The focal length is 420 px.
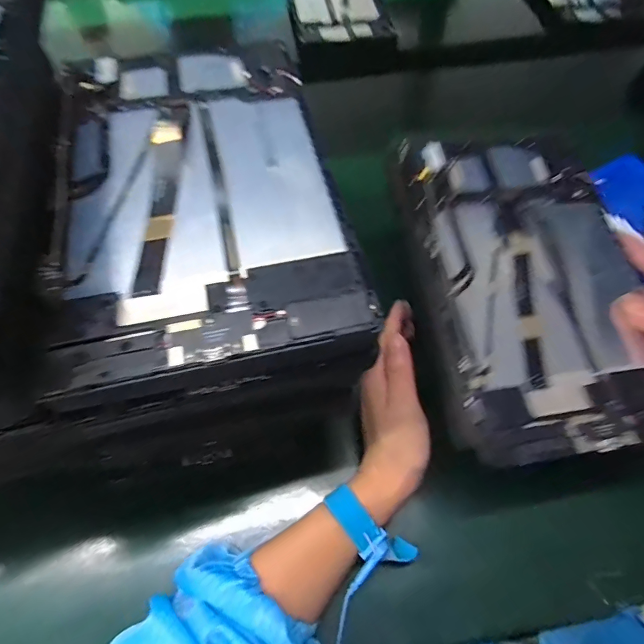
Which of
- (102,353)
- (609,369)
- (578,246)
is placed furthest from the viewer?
(578,246)

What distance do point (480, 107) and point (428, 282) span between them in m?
0.648

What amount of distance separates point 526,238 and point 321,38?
23.06 inches

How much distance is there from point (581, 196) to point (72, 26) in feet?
3.972

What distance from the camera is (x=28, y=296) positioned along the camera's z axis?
7.36 inches

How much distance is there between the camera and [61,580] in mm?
342

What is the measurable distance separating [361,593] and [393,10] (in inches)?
54.25

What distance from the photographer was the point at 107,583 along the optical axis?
34.4cm

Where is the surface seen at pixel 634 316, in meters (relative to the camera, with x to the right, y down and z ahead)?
(0.209, -0.004, 0.281)

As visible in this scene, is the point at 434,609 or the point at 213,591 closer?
the point at 213,591

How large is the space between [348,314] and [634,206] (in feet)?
1.391

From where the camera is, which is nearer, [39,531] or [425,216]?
[425,216]

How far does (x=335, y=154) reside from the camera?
797mm

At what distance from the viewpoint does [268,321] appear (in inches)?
7.32

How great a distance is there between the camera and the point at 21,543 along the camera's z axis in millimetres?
360

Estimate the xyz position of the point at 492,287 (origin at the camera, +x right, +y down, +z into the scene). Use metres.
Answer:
(0.117, -0.024, 0.287)

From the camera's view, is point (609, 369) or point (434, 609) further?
point (434, 609)

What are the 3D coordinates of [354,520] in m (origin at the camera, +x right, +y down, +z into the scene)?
(0.023, 0.136, 0.288)

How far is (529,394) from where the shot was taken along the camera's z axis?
260 millimetres

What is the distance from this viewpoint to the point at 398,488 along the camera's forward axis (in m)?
0.290

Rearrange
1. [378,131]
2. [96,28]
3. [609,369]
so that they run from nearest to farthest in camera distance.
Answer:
[609,369] < [378,131] < [96,28]

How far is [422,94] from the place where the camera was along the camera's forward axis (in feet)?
2.799

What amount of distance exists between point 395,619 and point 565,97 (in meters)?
0.723
